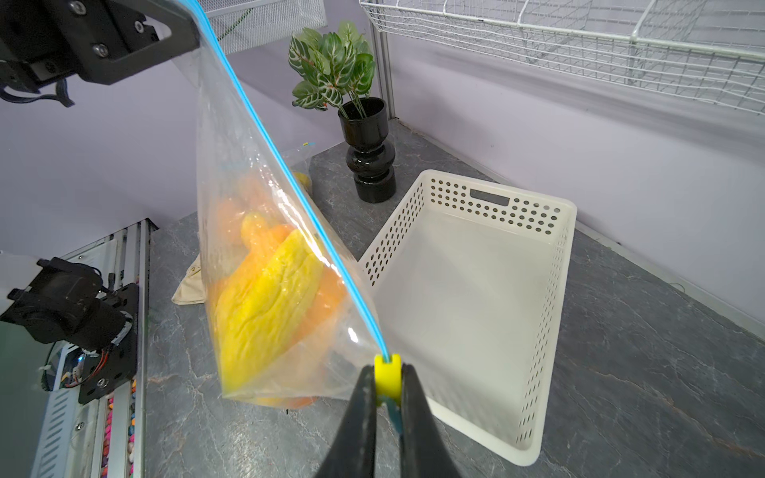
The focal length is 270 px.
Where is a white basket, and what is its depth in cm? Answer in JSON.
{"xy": [463, 263], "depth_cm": 45.1}
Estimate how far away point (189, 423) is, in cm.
36.1
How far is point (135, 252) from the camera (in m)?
0.596
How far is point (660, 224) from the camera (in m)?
0.390
